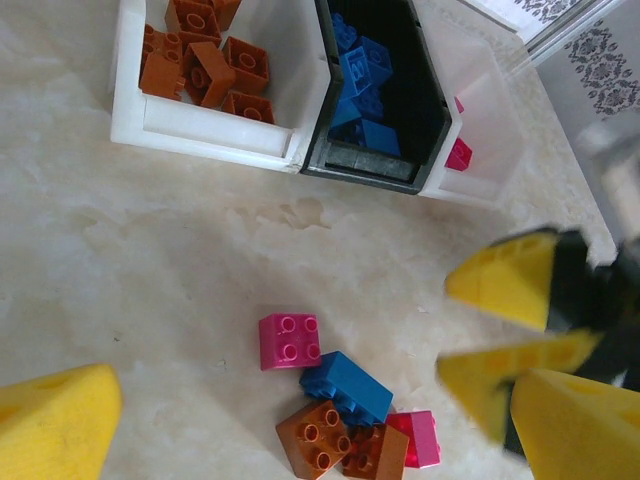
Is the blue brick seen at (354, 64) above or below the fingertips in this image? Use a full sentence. The blue brick seen at (354, 64) appears above the fingertips in the image.
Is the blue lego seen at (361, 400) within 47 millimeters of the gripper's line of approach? No.
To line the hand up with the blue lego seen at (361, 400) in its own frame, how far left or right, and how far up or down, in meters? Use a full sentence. In the gripper's own frame, pointing the fingers straight at the blue lego seen at (361, 400) calls for a shift of 0.027 meters right and 0.112 meters down.
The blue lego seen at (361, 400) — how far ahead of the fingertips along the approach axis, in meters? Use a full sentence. In the gripper's forward direction, the gap from the tips to the blue lego seen at (361, 400) measures 0.097 meters.
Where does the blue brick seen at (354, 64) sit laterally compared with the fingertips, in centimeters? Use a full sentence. The horizontal offset in the image from the tool tip to the blue brick seen at (354, 64) is 3.0 centimeters right.
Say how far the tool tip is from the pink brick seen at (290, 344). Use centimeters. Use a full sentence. The Euclidean distance from the gripper fingertips to the pink brick seen at (290, 344) is 13.7 centimeters.
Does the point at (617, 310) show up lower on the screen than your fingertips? No.
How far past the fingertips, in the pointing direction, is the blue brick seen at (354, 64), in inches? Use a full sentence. Looking down the gripper's axis, the fingertips are behind the blue brick seen at (354, 64) by 11.0 inches.
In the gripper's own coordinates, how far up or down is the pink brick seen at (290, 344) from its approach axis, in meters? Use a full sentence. The up/down offset of the pink brick seen at (290, 344) from the tool axis, in the end effector's frame, is 0.081 meters down.
